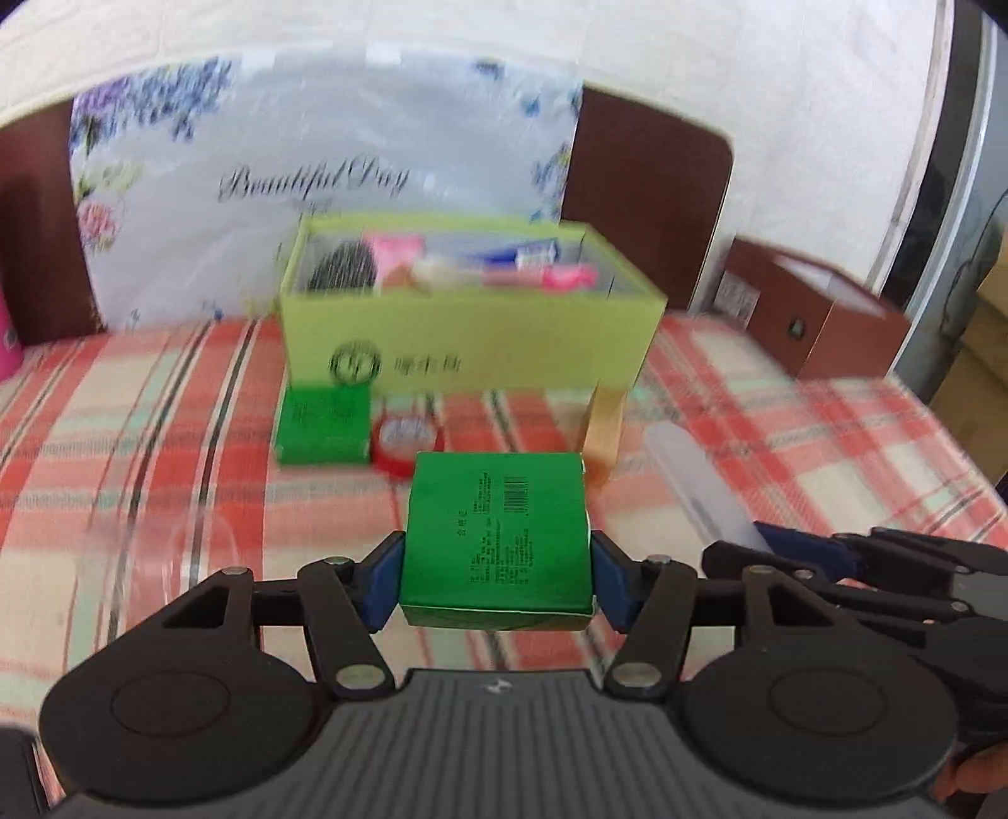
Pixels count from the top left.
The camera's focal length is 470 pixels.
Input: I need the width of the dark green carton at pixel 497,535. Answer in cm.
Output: 5.4 cm
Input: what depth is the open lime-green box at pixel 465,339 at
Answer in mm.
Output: 314 mm
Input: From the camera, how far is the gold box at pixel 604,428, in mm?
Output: 307 mm
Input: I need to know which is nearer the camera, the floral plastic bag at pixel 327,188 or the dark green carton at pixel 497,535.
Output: the dark green carton
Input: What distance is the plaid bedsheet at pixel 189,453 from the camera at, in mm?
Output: 262 mm
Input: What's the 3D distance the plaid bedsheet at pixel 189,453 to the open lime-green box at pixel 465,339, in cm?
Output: 20.4 cm
